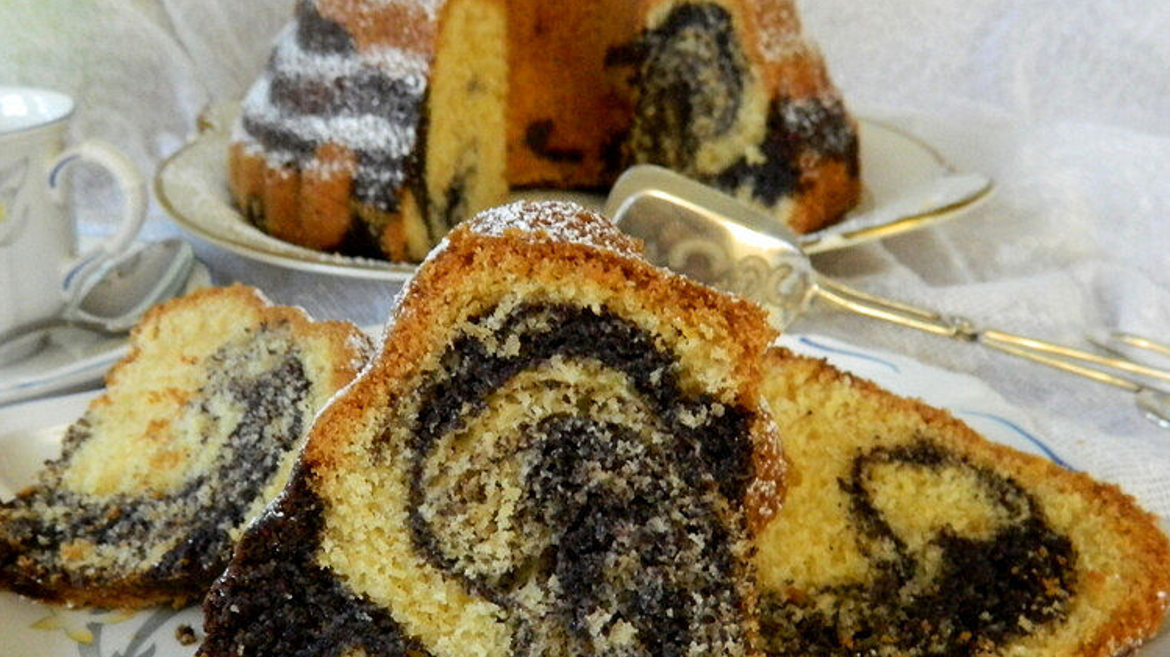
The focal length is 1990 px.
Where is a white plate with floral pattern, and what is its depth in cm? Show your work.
Position in the image: (878, 211)
Edge pixels: (166, 205), (991, 186)
Apparent size = √((991 - 166)² + (205 - 186)²) = 825 px
Real size ≈ 29.4 cm
Depth = focal length × real size / apparent size = 1990 × 29.4 / 825 = 70.9 cm
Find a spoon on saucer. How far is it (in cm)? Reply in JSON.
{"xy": [78, 314], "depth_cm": 63.7}
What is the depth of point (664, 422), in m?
0.40
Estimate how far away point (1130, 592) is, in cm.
44.2
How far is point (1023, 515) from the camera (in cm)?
46.1
